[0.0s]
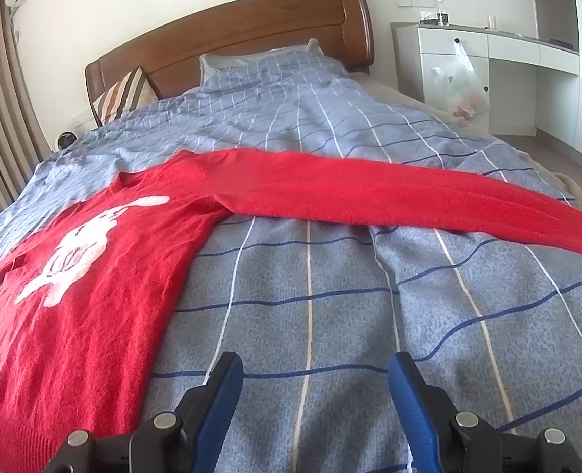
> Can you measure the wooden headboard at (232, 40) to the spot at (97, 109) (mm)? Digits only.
930
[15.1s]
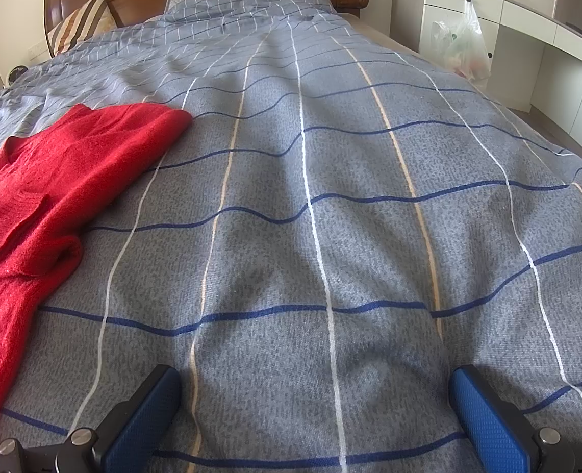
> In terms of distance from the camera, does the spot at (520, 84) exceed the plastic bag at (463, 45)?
Yes
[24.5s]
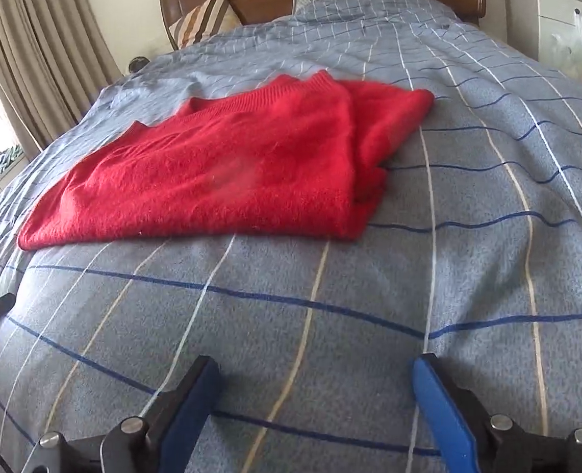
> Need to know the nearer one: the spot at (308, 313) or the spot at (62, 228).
spot at (308, 313)
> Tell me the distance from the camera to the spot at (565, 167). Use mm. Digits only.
133
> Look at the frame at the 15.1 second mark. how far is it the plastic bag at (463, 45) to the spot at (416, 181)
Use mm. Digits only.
1425
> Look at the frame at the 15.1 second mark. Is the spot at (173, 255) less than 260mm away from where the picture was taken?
Yes
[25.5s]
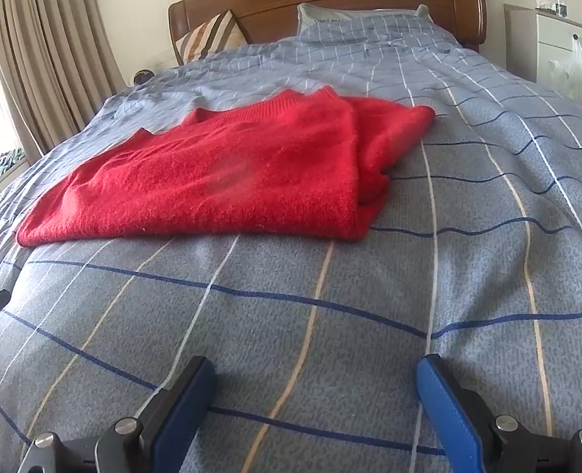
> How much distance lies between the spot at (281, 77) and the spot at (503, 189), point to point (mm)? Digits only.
545
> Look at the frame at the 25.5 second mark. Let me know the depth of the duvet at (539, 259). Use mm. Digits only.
100
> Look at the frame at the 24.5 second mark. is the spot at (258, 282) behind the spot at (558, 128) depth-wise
No
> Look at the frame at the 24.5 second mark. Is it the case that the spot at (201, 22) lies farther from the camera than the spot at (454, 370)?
Yes
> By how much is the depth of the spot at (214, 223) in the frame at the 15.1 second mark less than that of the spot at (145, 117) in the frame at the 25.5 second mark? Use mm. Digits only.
536
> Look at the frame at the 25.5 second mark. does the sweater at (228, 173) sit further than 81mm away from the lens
Yes
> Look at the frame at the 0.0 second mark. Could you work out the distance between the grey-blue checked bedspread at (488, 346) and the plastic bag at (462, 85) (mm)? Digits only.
1646
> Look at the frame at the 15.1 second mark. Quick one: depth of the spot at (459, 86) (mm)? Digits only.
196
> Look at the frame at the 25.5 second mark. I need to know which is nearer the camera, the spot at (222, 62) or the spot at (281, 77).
spot at (281, 77)
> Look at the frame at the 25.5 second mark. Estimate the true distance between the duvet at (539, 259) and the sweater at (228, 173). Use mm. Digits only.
173
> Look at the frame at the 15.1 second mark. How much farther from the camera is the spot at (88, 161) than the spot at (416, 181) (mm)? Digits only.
40
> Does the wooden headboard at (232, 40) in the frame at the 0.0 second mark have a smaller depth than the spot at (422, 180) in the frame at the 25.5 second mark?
No
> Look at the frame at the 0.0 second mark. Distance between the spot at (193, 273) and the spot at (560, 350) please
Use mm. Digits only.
225
